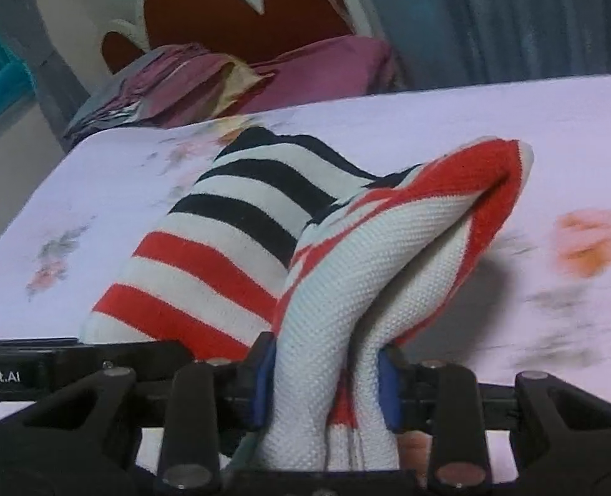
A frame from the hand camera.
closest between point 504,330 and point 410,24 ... point 504,330
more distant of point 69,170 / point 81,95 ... point 81,95
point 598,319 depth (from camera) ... 0.220 meters
